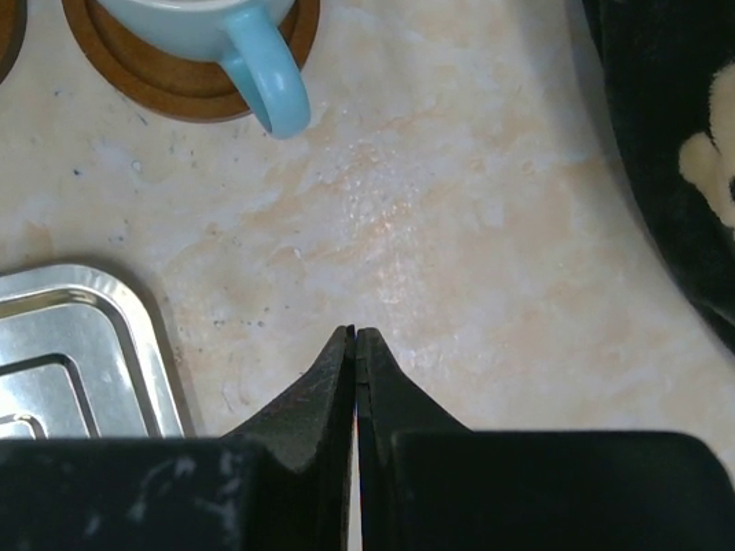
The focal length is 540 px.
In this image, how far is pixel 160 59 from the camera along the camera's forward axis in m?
0.23

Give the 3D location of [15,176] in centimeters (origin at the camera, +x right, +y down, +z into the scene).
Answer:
(-15.7, -4.4, 23.7)

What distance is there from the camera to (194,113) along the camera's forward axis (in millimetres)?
240

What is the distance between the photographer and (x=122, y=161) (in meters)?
0.24

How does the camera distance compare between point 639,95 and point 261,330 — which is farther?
point 261,330

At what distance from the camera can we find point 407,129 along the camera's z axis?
10.59 inches

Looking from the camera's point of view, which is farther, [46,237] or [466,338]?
[466,338]

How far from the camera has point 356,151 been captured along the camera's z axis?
0.27 m

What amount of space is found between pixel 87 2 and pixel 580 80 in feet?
0.79

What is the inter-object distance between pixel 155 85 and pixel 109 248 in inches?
3.03

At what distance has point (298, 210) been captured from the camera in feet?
0.87

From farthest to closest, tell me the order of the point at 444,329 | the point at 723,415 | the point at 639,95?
the point at 723,415 → the point at 444,329 → the point at 639,95

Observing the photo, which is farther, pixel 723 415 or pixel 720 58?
pixel 723 415

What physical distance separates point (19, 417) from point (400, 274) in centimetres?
19.2

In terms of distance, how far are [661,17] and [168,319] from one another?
0.810ft

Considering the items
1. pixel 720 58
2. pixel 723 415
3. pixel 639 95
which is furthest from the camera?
pixel 723 415

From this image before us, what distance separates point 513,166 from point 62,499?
27.7 centimetres

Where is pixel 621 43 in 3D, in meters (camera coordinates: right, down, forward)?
(0.108, -0.098, 0.224)

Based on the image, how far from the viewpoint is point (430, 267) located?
28.1 centimetres

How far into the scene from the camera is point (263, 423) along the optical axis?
0.08 meters

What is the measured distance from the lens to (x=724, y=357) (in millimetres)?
326

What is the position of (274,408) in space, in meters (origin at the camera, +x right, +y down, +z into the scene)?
(-0.015, 0.022, 0.090)

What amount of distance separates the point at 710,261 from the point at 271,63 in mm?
237
